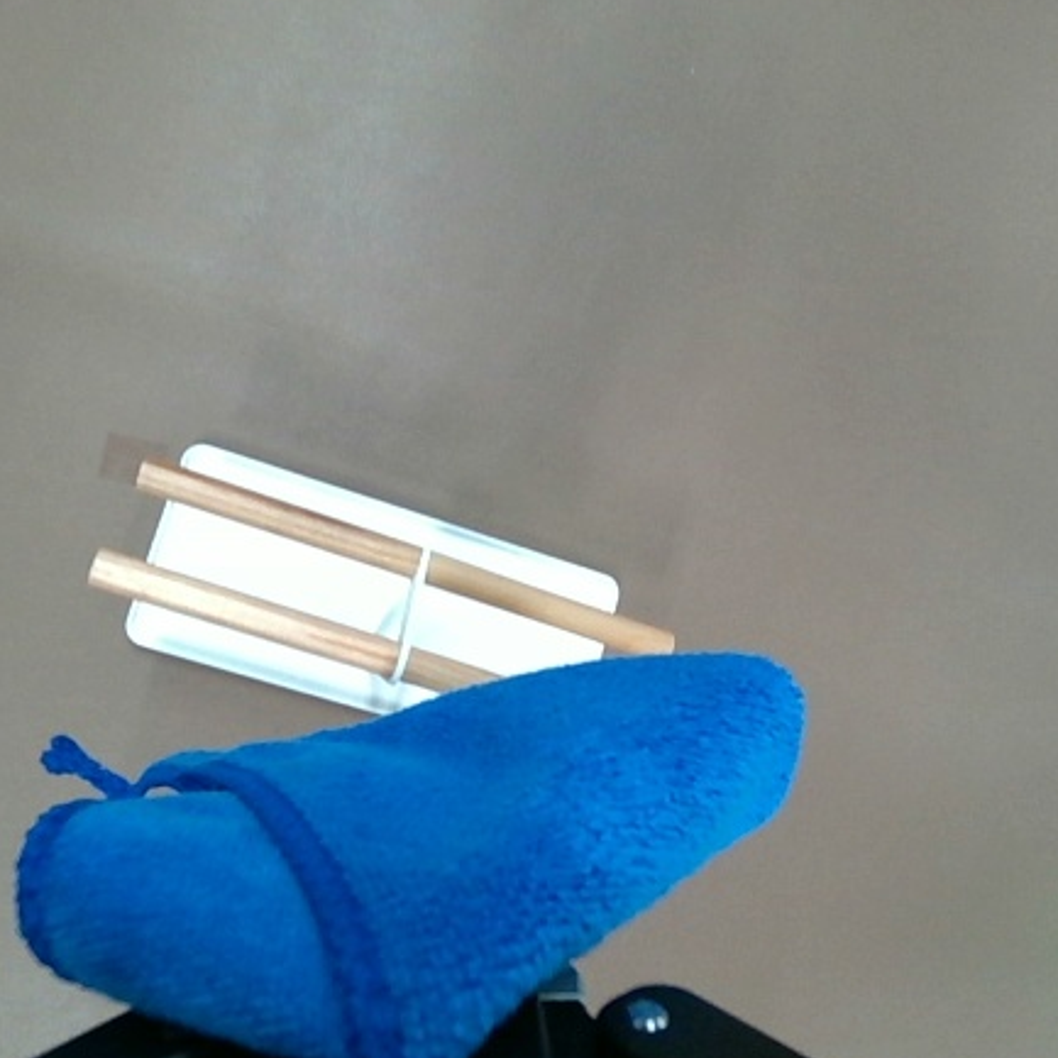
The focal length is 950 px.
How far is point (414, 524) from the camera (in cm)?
49.6
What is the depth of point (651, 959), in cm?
51.9
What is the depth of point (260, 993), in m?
0.10
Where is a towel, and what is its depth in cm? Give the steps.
Position in the image: (428, 878)
Edge pixels: (41, 963), (702, 869)
Span in pixels = sqrt((702 - 41)^2 + (963 - 869)^2) = 668 px
True span: about 8.4 cm
Distance = focal length * true span / span in pixels = 950 * 8.4 / 668 = 11.9 cm
